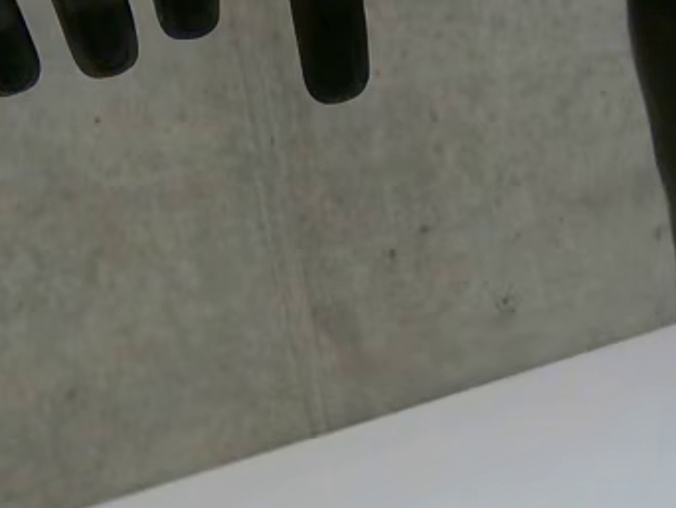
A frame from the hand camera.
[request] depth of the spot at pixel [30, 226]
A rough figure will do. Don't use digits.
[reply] sixty-two centimetres
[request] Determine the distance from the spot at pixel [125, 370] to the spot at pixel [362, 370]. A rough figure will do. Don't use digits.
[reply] twenty-two centimetres
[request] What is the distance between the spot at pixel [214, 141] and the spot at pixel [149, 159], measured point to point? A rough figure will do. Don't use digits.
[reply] six centimetres
